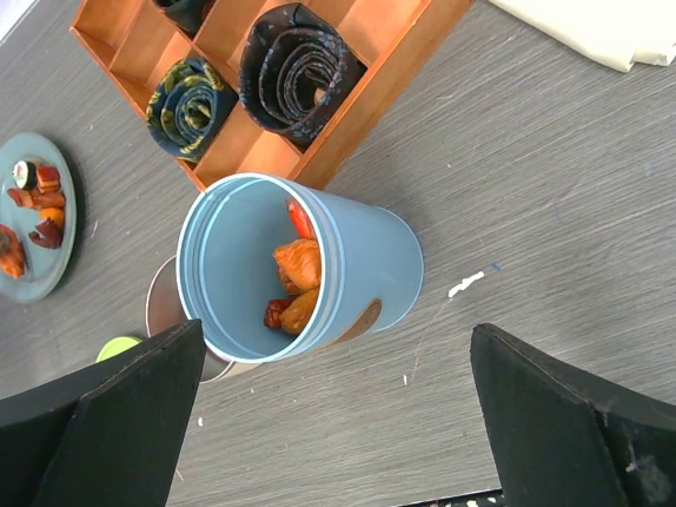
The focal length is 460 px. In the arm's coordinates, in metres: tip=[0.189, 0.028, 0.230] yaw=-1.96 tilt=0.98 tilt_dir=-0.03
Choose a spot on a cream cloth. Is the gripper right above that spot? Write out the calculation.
Cream cloth: pixel (622, 28)
Where the gripper would land: (479, 304)
Error right in the image ≈ 0.093 m
Error up in the image ≈ 0.174 m
Image right, in the arm's axes = (cos(yaw), sin(yaw)) = (cos(-1.96), sin(-1.96)) = (-0.379, -0.925)
Image up, in the arm's axes = (-sin(yaw), cos(yaw)) = (0.925, -0.379)
Move = error right × image right + error up × image up = 0.093 × (-0.379, -0.925) + 0.174 × (0.925, -0.379) = (0.126, -0.152) m
Goal = tip + move = (0.189, 0.028) + (0.126, -0.152) = (0.315, -0.124) m
Length of the move = √(0.126² + (-0.152)²) = 0.197 m
Lined up (within 0.02 m)? 0.197 ≥ 0.02, so no
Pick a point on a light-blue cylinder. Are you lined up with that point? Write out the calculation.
Light-blue cylinder: pixel (237, 223)
Where the gripper would land: (479, 304)
Error right in the image ≈ -0.128 m
Error up in the image ≈ 0.054 m
Image right, in the arm's axes = (cos(yaw), sin(yaw)) = (cos(-1.96), sin(-1.96)) = (-0.379, -0.925)
Image up, in the arm's axes = (-sin(yaw), cos(yaw)) = (0.925, -0.379)
Move = error right × image right + error up × image up = -0.128 × (-0.379, -0.925) + 0.054 × (0.925, -0.379) = (0.098, 0.098) m
Goal = tip + move = (0.189, 0.028) + (0.098, 0.098) = (0.287, 0.126) m
Length of the move = √(0.098² + 0.098²) = 0.139 m
Lined up (within 0.02 m)? 0.139 ≥ 0.02, so no
